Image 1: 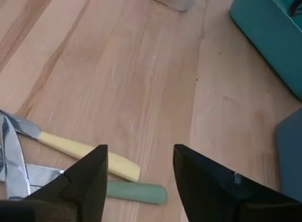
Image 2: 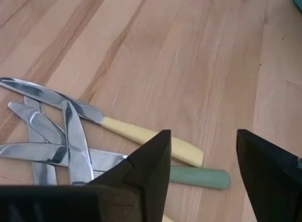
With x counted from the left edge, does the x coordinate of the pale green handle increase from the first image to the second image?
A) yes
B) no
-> A)
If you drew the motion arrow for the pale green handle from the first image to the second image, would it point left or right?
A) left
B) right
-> B)
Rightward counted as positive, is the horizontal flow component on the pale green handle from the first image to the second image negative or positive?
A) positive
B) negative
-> A)
